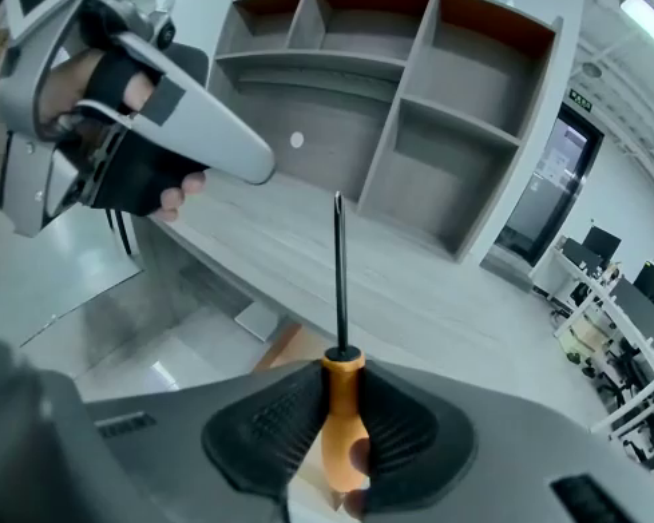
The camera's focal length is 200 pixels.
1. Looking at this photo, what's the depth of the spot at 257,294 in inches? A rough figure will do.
Around 8 inches
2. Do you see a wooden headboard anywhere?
No
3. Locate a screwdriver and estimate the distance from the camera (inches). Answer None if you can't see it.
344,417, 3 inches
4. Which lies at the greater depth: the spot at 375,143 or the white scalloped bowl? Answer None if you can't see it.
None
